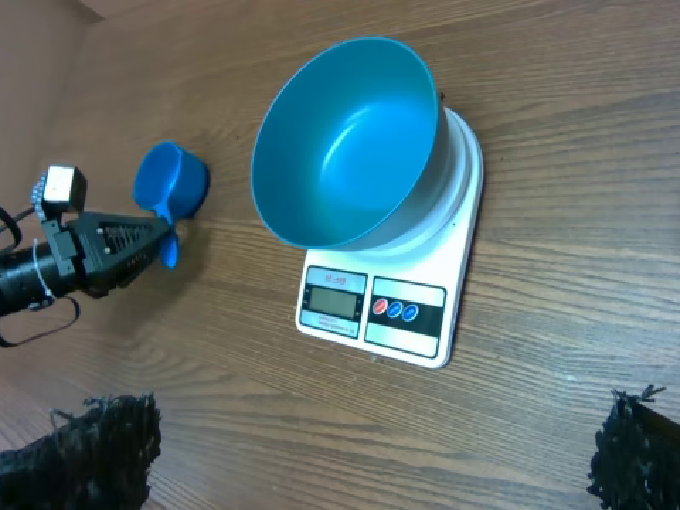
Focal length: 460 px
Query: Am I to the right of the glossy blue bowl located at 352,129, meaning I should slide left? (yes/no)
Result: Yes.
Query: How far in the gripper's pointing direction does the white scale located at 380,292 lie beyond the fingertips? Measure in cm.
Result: 26.1 cm.
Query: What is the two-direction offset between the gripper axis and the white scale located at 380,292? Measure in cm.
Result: Left: 0.5 cm, down: 11.7 cm.
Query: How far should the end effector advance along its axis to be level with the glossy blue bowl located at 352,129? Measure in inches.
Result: 13.5 in.
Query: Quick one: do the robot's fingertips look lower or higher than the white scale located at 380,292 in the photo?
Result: Lower.
